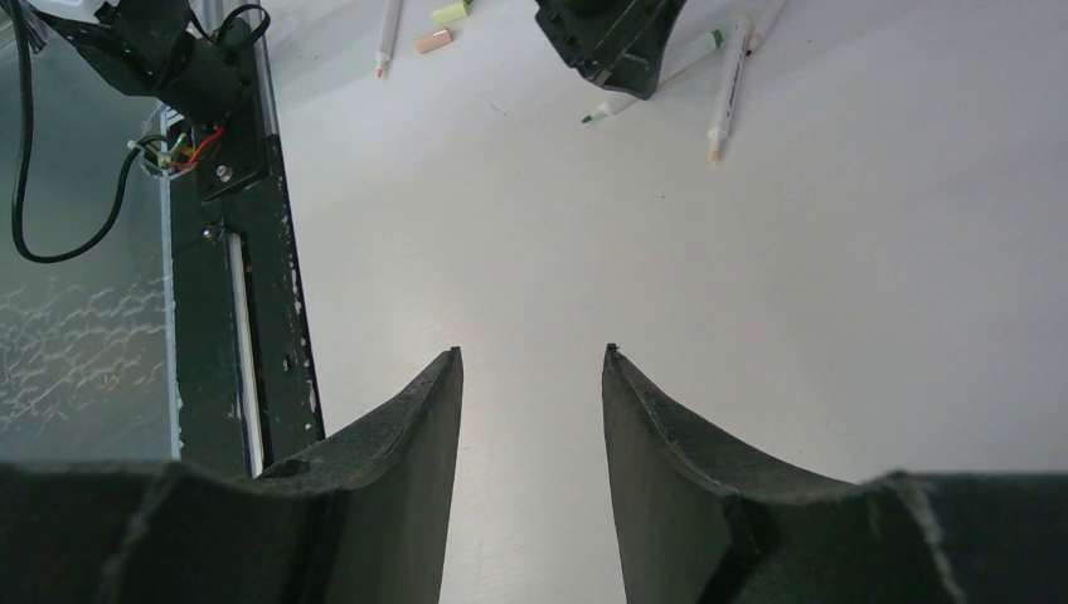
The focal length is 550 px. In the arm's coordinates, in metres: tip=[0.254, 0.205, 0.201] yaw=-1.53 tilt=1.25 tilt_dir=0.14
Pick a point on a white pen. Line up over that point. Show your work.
White pen: pixel (743, 25)
Spot straight below the gripper: (625, 433)
Gap right in the image: about 0.098 m
Gap up in the image: about 0.269 m
Image right, in the arm's axes = (cos(yaw), sin(yaw)) = (cos(-1.53), sin(-1.53)) = (0.041, -0.999)
Image up, in the arm's axes = (-sin(yaw), cos(yaw)) = (0.999, 0.041)
Move = gap right * image right + gap up * image up = 0.098 * (0.041, -0.999) + 0.269 * (0.999, 0.041) = (0.273, -0.087) m
Goal = tip + move = (0.254, 0.205) + (0.273, -0.087) = (0.527, 0.118) m
Length of the move = sqrt(0.273^2 + (-0.087)^2) = 0.287 m
Lined up before moving (within 0.02 m)? 0.287 >= 0.02, so no
